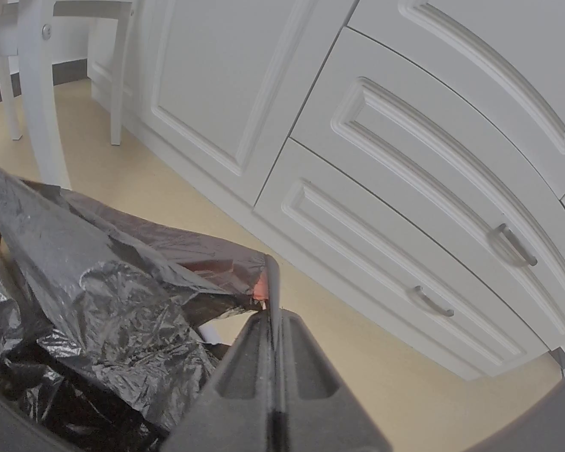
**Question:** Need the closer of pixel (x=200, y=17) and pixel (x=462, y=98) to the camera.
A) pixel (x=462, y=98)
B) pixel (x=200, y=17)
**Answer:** A) pixel (x=462, y=98)

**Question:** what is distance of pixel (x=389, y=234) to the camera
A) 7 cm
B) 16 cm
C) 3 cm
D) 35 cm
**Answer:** D) 35 cm

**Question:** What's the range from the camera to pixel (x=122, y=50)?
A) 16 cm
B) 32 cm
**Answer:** B) 32 cm

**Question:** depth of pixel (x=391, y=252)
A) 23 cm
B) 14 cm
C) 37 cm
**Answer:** C) 37 cm

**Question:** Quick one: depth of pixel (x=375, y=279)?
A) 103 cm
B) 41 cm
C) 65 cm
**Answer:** B) 41 cm

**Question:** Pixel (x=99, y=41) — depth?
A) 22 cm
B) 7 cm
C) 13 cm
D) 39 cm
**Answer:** D) 39 cm

